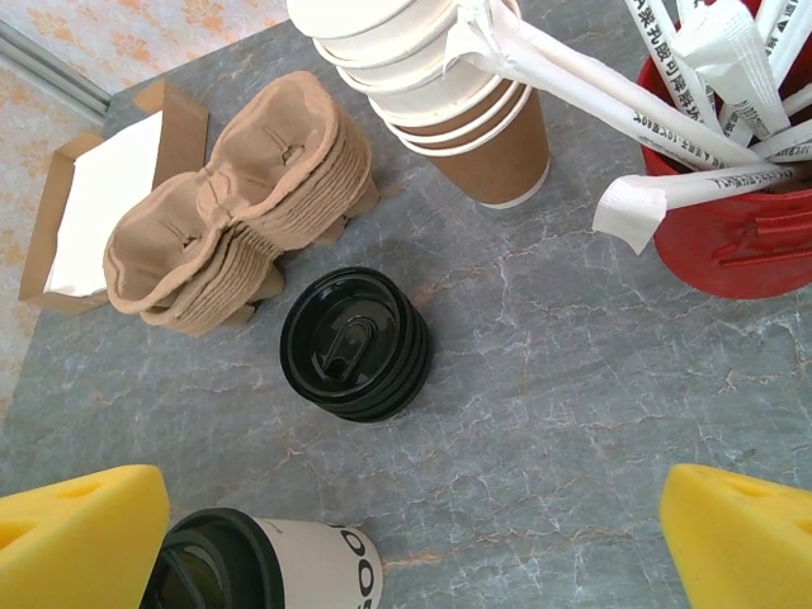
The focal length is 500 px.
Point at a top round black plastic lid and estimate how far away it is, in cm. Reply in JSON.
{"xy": [345, 336], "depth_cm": 32.2}
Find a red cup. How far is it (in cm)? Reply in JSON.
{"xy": [742, 246], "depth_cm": 19.4}
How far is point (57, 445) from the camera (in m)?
0.513
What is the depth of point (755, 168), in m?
0.192
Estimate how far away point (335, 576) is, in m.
0.259
